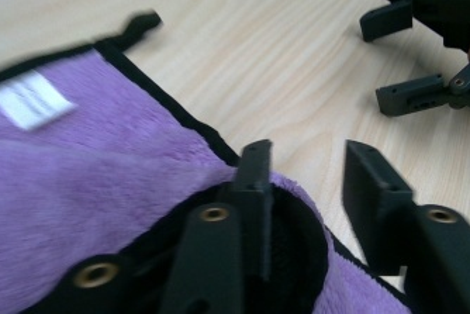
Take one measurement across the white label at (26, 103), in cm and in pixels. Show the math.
True span ~ 2.3 cm
Edges: (10, 120), (49, 81)
Apparent span = sqrt((49 - 10)**2 + (120 - 81)**2) = 55 px
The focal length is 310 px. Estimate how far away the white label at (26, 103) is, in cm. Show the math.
Distance = focal length * true span / apparent span = 310 * 2.3 / 55 = 13.0 cm
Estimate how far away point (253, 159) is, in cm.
9.0
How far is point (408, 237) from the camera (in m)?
0.069
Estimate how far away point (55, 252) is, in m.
0.092
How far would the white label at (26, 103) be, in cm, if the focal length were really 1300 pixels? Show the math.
Distance = focal length * true span / apparent span = 1300 * 2.3 / 55 = 54.4 cm
